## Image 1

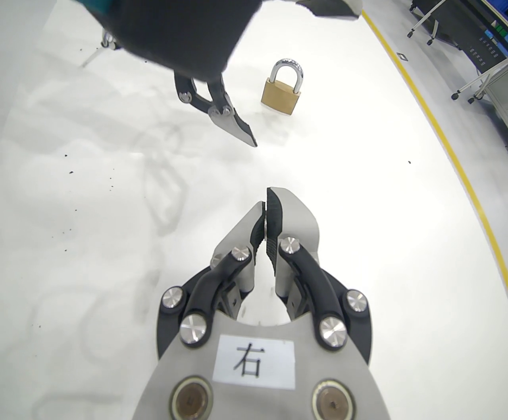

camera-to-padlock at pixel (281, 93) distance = 0.230 m
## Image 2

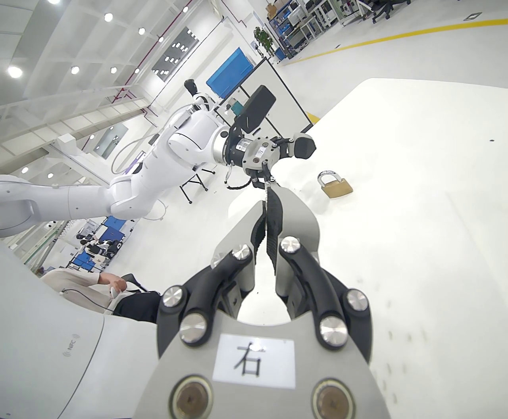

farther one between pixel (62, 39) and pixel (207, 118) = Pixel (62, 39)
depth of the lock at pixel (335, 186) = 0.330 m
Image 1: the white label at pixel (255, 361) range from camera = 0.049 m
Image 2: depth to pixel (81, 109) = 4.162 m
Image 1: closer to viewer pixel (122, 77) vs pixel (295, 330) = Pixel (295, 330)
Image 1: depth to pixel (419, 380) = 0.165 m
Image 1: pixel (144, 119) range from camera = 0.209 m
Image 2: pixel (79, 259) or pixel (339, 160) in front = Pixel (339, 160)
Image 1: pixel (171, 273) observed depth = 0.160 m
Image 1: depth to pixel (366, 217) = 0.217 m
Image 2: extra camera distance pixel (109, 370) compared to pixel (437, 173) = 0.061 m
